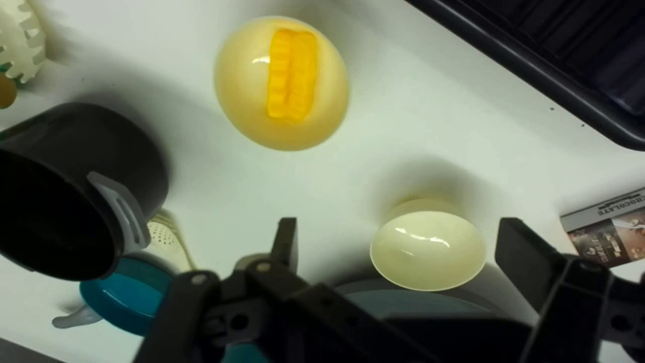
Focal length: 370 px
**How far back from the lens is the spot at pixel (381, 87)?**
240 millimeters or so.

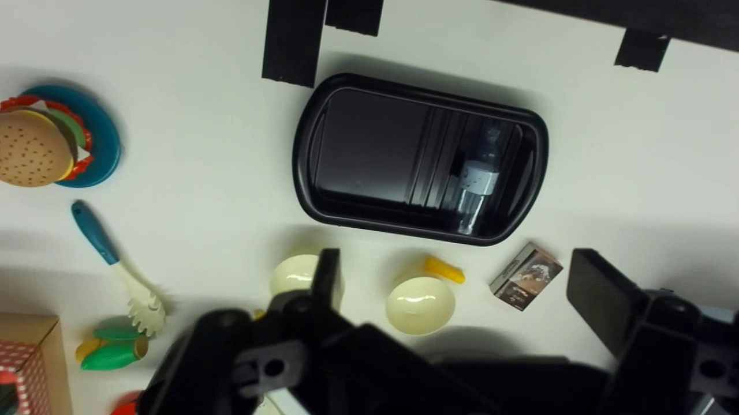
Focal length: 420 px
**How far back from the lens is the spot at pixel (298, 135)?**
394 millimeters or so.

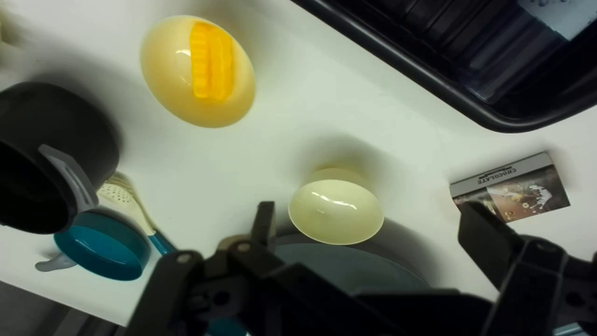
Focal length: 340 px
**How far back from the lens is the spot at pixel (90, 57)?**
277 millimeters or so.

